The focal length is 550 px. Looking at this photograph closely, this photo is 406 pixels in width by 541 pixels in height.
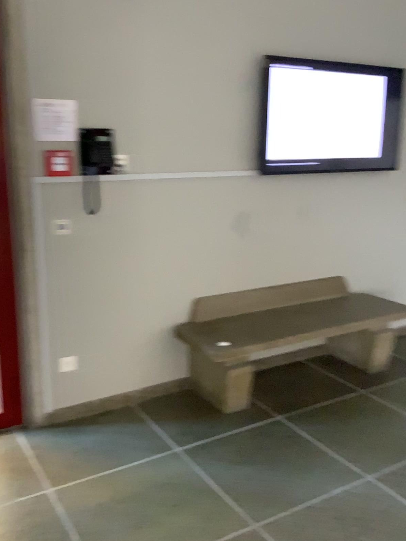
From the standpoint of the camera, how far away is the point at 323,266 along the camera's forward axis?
164 inches

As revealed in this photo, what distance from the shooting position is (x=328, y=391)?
3.59 m

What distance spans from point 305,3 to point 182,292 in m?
2.05

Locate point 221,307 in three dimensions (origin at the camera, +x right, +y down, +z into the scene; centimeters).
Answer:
(12, 25, 366)

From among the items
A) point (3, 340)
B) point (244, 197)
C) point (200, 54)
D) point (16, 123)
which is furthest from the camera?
point (244, 197)

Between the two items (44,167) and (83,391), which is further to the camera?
(83,391)

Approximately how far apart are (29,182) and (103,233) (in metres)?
0.52

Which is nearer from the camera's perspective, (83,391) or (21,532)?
(21,532)

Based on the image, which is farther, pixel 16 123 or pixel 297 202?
pixel 297 202

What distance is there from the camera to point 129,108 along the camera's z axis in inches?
122

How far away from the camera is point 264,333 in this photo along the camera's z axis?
11.3 ft

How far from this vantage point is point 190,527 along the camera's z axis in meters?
2.34

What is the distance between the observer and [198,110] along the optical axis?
10.9ft

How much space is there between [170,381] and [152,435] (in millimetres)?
568

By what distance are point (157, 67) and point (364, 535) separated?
2585mm

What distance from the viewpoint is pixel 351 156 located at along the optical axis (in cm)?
390

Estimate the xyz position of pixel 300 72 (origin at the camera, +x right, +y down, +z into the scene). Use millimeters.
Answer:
(636, -1292, 3561)

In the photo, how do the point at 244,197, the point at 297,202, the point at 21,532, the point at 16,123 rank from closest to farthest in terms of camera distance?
the point at 21,532 < the point at 16,123 < the point at 244,197 < the point at 297,202

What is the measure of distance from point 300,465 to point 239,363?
69cm

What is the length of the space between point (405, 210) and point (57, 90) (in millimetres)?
2782

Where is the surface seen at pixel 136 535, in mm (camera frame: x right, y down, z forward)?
(-275, 1097, 2286)

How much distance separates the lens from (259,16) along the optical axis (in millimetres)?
3388

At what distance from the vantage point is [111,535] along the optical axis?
2283 millimetres
